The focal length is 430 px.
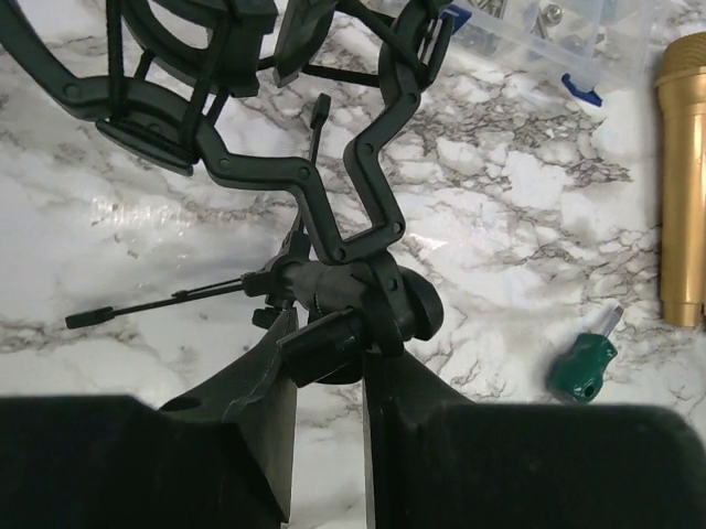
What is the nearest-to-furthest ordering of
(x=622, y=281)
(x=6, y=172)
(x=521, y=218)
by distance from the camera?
1. (x=6, y=172)
2. (x=521, y=218)
3. (x=622, y=281)

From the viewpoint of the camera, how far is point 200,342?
263 millimetres

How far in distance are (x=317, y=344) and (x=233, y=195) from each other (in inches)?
7.13

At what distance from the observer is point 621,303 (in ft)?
1.196

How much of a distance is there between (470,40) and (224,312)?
0.250 meters

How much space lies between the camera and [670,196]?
35.4 centimetres

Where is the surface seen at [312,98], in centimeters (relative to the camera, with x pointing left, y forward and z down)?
(2.8, 27.7, -11.0)

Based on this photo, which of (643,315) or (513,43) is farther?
(643,315)

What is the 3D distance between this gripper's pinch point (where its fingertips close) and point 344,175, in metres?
0.159

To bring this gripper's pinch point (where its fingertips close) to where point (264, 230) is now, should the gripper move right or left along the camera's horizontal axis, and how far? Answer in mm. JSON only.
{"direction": "left", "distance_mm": 51}

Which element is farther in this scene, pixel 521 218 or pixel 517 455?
pixel 521 218

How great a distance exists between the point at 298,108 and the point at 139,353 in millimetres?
179

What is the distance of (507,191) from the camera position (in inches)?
12.79

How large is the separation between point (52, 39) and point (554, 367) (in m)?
0.400

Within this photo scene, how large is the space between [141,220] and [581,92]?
0.301m

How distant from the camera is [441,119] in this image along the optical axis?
306 mm

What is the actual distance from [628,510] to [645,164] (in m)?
0.421

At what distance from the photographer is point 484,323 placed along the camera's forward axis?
1.063 ft

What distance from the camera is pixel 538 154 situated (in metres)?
0.332

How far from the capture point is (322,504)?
8.2cm

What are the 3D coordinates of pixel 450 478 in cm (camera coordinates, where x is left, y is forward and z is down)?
(-0.7, 3.1, 1.5)

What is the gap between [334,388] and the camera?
0.083 m

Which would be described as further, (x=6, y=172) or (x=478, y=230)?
(x=478, y=230)

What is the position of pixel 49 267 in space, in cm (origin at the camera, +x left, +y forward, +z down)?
(17.0, 23.7, -0.1)

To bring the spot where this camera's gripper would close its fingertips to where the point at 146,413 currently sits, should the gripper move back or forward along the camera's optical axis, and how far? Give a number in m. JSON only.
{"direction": "back", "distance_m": 0.114}

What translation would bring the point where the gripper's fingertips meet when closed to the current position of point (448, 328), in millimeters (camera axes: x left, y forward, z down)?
(-74, 166, 24)

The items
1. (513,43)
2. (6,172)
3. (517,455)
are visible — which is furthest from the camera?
(513,43)
